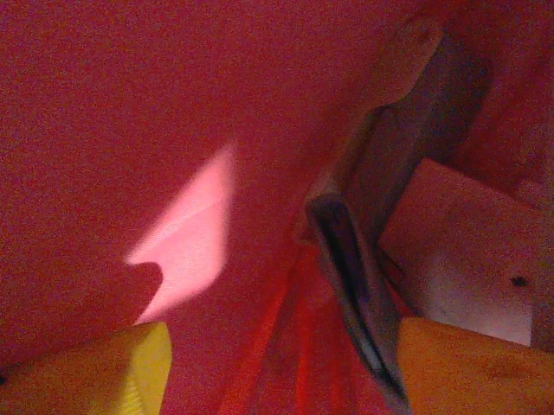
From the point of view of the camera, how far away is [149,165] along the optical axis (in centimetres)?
7.9

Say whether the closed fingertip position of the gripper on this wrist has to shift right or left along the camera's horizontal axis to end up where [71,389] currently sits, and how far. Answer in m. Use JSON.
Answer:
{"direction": "left", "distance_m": 0.039}

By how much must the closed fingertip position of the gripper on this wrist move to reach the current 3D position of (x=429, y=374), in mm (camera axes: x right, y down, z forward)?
(33, 2, -17)

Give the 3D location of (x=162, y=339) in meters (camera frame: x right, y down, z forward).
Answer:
(-0.031, 0.035, 0.089)

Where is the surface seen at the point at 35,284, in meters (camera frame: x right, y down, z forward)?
(-0.050, 0.016, 0.069)

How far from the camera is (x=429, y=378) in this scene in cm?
7.6

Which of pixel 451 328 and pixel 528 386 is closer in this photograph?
pixel 528 386

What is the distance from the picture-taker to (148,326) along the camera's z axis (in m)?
0.086

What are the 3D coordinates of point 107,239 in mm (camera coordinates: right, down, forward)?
(-40, 7, 78)

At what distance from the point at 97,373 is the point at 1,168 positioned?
4.2 cm

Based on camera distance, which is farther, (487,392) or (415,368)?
(415,368)

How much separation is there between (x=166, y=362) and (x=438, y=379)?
6.9 centimetres

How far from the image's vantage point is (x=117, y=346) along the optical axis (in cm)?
7.5

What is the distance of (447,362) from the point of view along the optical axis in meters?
0.068

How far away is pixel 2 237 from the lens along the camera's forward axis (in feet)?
0.203

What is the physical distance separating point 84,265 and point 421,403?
0.281ft

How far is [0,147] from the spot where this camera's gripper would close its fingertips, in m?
0.076

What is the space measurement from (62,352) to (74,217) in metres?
0.030

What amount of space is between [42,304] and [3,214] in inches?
0.87

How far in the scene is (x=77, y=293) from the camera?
7.7cm

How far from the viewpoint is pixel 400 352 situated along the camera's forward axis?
9.3 centimetres

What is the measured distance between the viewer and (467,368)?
0.210 ft
